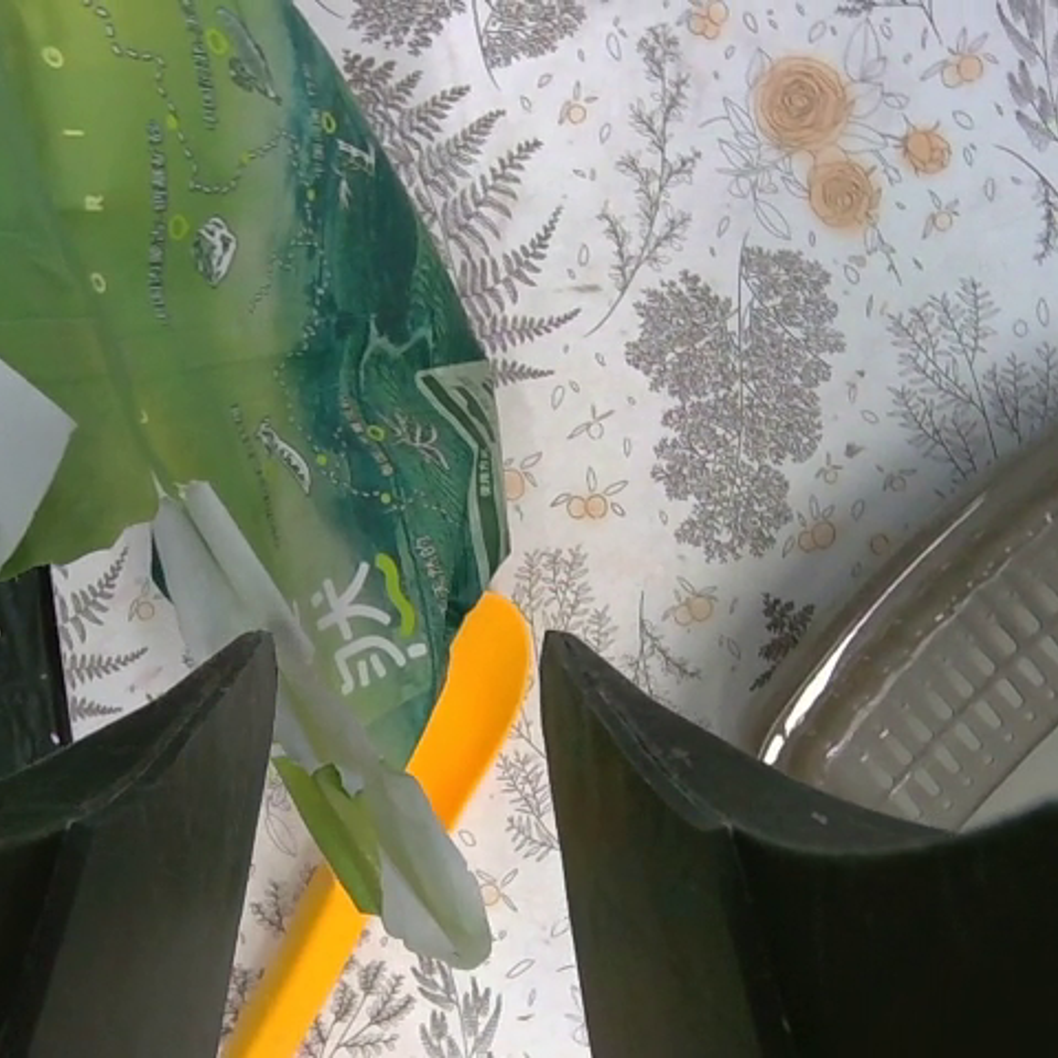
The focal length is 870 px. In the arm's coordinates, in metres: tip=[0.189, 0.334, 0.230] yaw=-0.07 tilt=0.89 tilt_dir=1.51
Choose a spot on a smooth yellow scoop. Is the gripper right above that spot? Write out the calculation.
Smooth yellow scoop: pixel (490, 660)
Where the gripper would land: (415, 594)
Gap right in the image ≈ 0.030 m
Gap up in the image ≈ -0.024 m
Image right, in the arm's axes = (cos(yaw), sin(yaw)) = (cos(-0.07), sin(-0.07)) = (0.998, -0.070)
Image up, in the arm's axes = (-sin(yaw), cos(yaw)) = (0.070, 0.998)
Move = gap right × image right + gap up × image up = 0.030 × (0.998, -0.070) + (-0.024) × (0.070, 0.998) = (0.028, -0.026) m
Target = tip + move = (0.189, 0.334) + (0.028, -0.026) = (0.217, 0.308) m
Length of the move = √(0.028² + (-0.026)²) = 0.038 m
Lined up (within 0.02 m)? 0.038 ≥ 0.02, so no
